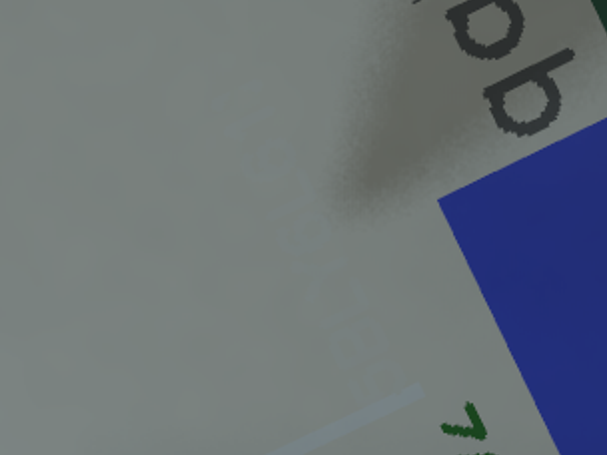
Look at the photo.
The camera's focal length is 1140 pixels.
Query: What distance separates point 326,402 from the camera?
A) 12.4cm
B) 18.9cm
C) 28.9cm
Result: B
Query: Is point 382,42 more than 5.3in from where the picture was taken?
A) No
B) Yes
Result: B
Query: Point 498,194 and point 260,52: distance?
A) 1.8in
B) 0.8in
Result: A
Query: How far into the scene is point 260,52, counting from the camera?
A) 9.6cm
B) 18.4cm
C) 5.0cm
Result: B
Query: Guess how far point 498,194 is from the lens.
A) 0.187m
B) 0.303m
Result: A
